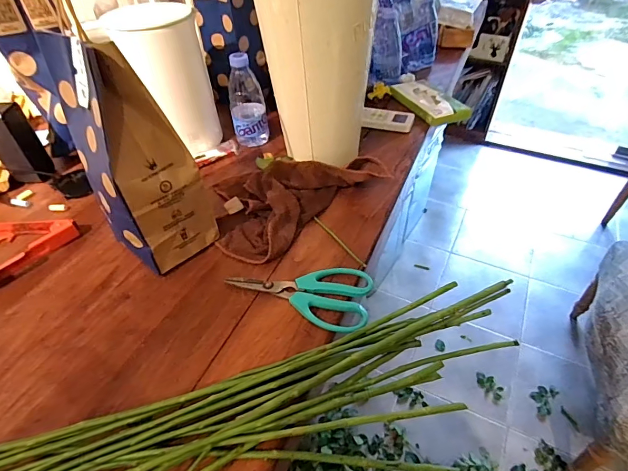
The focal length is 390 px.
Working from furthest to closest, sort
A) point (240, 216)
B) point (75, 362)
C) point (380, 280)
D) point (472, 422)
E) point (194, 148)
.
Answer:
point (380, 280) > point (472, 422) > point (194, 148) > point (240, 216) > point (75, 362)

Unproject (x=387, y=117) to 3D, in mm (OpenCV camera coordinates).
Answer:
(148, -238, 779)

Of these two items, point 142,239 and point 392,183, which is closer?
point 142,239

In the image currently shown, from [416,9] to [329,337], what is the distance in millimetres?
839

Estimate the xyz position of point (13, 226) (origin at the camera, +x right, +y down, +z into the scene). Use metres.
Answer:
(-0.447, -0.013, 0.584)

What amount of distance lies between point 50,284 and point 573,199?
77.48 inches

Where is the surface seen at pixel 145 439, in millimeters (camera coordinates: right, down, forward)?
(-150, 182, 349)

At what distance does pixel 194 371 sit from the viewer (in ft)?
1.376

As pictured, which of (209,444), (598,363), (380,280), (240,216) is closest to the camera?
(209,444)

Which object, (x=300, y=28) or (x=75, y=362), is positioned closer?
(x=75, y=362)

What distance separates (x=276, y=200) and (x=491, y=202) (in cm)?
173.0

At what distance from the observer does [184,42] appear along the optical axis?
24.64 inches

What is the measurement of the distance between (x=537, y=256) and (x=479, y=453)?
0.843 m

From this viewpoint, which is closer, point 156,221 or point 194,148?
point 156,221

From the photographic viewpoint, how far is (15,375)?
0.424 m

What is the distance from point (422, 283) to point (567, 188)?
0.927m

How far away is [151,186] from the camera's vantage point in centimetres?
44.6

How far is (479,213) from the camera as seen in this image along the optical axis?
1996 mm

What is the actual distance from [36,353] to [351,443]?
2.721 ft

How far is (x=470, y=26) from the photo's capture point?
3.565 feet

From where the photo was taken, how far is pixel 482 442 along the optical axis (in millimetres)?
1038

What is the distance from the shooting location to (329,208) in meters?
0.602

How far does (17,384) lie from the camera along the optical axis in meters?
0.416
